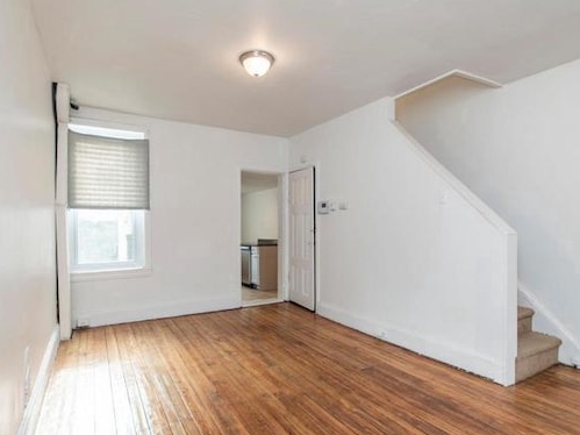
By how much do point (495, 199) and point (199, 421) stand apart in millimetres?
3411

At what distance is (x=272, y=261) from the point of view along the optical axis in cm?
639

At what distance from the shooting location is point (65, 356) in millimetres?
2990

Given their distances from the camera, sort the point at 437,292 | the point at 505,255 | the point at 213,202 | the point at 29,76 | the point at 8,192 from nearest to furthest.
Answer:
the point at 8,192
the point at 29,76
the point at 505,255
the point at 437,292
the point at 213,202

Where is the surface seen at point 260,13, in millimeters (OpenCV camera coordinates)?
(-193, -1337, 2210)

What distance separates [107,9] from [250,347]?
9.71ft

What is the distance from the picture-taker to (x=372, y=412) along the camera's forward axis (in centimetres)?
215

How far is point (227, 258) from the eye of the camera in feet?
15.6

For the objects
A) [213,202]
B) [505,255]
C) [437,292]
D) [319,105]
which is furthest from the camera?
[213,202]

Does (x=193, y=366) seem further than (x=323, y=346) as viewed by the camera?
No

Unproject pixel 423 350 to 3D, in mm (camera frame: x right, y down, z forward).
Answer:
(1264, 1264, 3153)

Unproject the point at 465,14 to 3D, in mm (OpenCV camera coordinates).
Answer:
(1160, -1341, 2252)

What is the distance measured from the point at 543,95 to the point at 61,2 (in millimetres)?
3907

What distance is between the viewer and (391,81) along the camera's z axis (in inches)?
129

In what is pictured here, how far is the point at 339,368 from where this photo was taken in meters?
2.82

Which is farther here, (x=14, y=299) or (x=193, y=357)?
(x=193, y=357)

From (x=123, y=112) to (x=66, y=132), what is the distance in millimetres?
798

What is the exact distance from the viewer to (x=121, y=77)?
313 cm

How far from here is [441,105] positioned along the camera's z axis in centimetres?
402

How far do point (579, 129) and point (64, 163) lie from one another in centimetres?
482

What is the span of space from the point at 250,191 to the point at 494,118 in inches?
238

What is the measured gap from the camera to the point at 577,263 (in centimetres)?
293

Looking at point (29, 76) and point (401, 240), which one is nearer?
point (29, 76)
